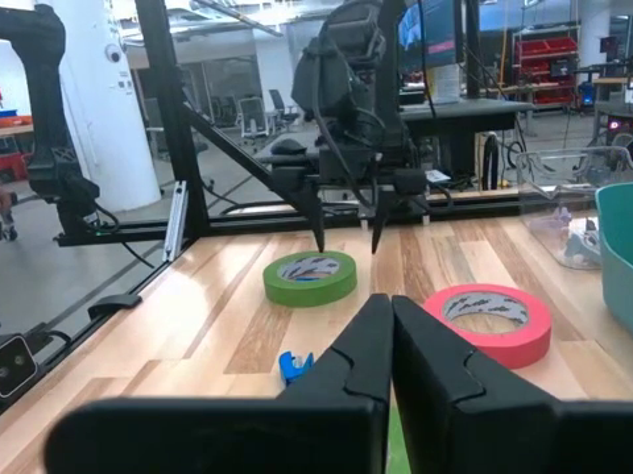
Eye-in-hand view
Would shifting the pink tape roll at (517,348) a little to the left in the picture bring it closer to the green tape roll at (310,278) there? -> yes
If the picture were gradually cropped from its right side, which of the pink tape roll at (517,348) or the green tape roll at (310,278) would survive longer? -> the green tape roll
